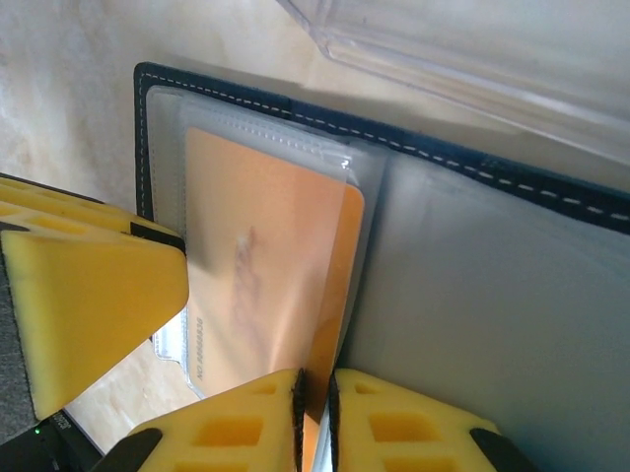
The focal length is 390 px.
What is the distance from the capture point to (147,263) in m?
0.086

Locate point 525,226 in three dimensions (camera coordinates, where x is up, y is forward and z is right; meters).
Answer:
(0.002, 0.063, 0.034)

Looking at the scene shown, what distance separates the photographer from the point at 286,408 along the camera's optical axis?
7.1 cm

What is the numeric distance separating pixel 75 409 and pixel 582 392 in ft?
1.059

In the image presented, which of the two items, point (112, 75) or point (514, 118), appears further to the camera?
point (112, 75)

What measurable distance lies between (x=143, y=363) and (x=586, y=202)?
184 millimetres

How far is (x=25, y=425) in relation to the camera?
0.227 feet

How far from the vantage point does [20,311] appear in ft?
0.215

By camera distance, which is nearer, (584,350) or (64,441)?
(584,350)

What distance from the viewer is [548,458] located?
0.070m

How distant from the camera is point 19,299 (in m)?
0.065

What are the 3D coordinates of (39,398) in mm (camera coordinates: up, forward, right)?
(-30, 69, -50)

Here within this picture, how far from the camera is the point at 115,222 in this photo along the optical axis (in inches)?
4.20

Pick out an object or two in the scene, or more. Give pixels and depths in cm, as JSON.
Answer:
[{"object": "orange credit card", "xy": [266, 267], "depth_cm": 9.5}]

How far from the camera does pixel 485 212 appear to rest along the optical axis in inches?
2.60

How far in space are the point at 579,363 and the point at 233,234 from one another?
0.079 meters

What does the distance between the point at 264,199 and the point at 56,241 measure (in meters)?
0.042

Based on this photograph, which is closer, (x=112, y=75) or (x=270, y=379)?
(x=270, y=379)
